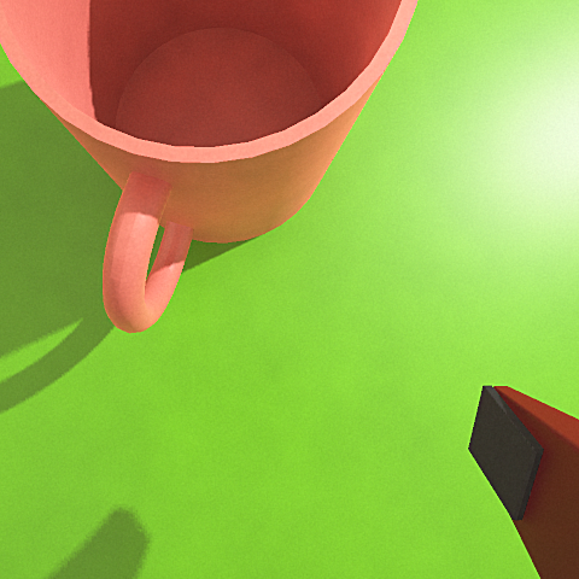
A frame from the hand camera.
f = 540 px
1. State whether pixel column 180, row 62 appears left or right of the gripper.
a: right
b: left
b
2. Could you work out how far sideways the hand needs to shift to line up with the mug? [centimeters]
0.6cm to the left
3. Need depth of the mug from the camera.
a: 20.8cm
b: 11.8cm
c: 36.9cm
a
4. teleop check: sideways distance from claw to pixel column 103, row 466?
a: 4.4cm to the right
b: 4.4cm to the left
b
5. How far is pixel column 103, row 466 beyond where the jaws currently end, along the gripper axis?
a: 11.9cm
b: 7.2cm
c: 19.5cm
b
6. how far is pixel column 180, row 62 in front of gripper along the direction its pointing
a: 13.9cm
b: 6.8cm
c: 3.3cm
d: 1.6cm
a
